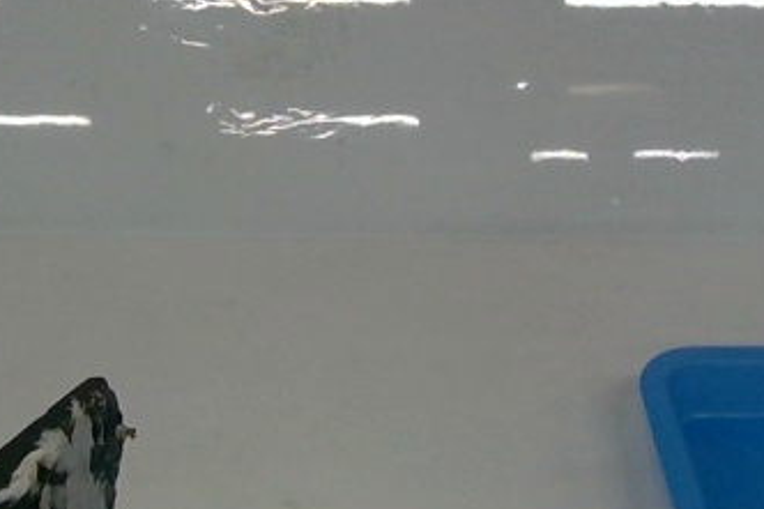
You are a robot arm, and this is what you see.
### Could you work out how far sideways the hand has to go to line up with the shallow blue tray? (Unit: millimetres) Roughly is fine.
165 mm to the right.

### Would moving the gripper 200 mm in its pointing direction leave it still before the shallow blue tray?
Yes.

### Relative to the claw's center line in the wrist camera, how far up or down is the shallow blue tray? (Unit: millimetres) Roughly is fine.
279 mm down.

